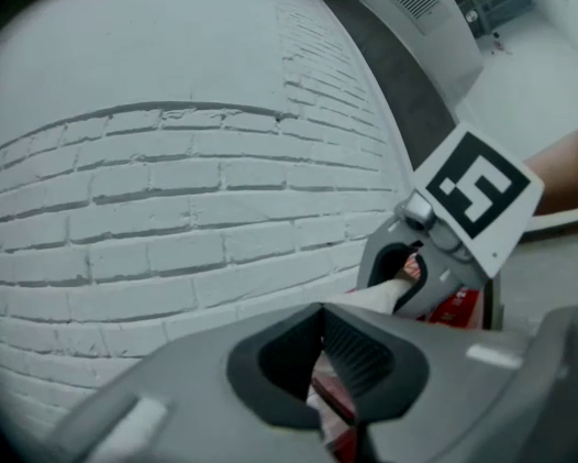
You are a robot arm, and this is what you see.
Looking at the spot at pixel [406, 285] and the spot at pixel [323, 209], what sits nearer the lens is the spot at pixel [406, 285].
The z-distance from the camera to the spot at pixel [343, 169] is 38.7 centimetres.
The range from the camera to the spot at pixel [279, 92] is 33.9 centimetres.
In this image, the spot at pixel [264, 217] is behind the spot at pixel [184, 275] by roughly 5.9 centimetres.
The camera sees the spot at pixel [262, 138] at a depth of 31.4 centimetres.
